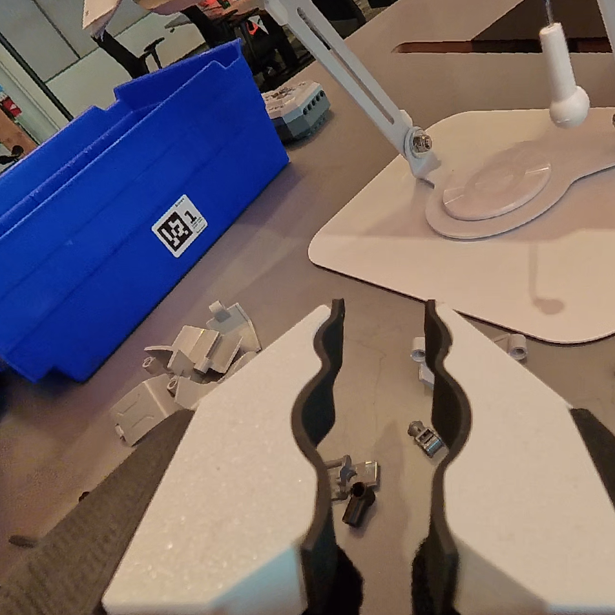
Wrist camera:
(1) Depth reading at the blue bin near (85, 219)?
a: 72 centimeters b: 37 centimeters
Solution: b
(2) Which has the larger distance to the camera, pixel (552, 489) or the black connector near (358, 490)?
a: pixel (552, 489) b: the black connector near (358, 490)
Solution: b
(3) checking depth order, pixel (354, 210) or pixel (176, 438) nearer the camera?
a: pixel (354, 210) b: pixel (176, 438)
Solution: b
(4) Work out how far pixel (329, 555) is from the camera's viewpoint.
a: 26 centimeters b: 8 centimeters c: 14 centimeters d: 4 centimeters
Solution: b
